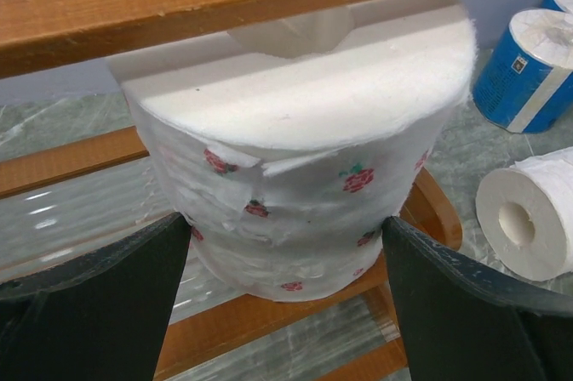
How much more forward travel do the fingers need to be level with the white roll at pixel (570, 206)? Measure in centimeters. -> 8.5 cm or so.
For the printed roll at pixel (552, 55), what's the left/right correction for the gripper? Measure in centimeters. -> That's 26.9 cm to the right.
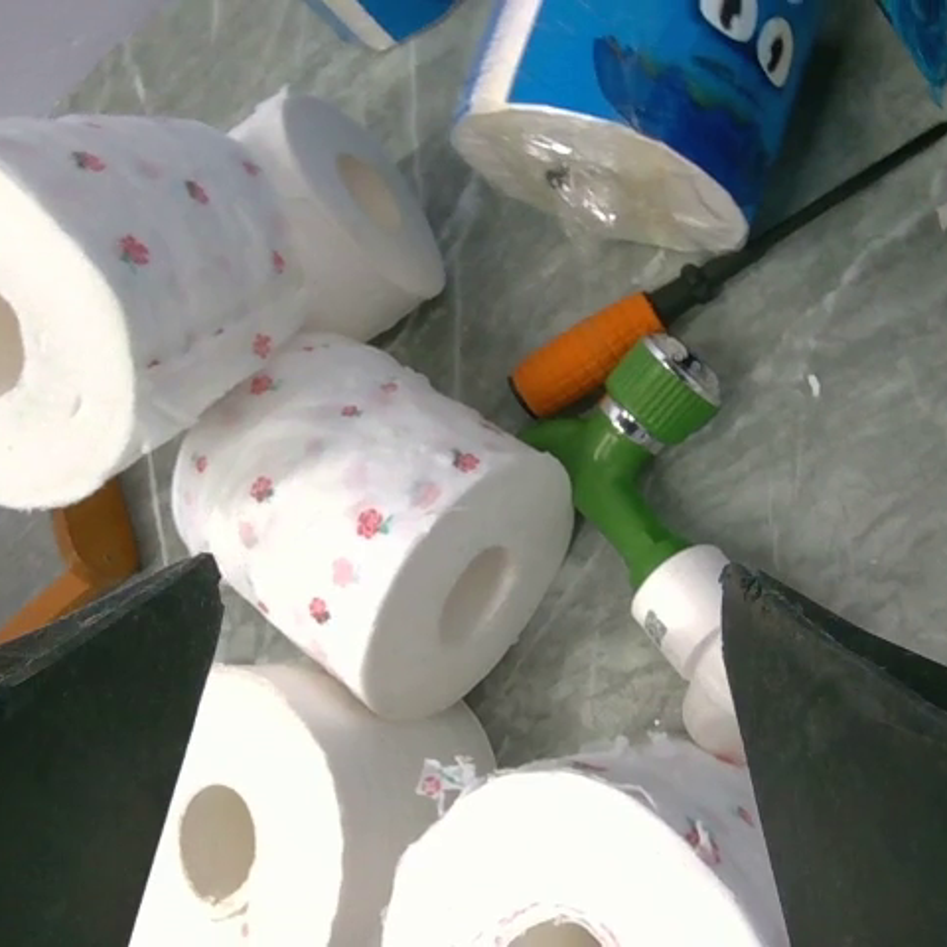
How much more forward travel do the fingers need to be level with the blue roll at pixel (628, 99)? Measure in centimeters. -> 16.9 cm or so.
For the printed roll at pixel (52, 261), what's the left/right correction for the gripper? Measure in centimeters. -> That's 11.4 cm to the left.
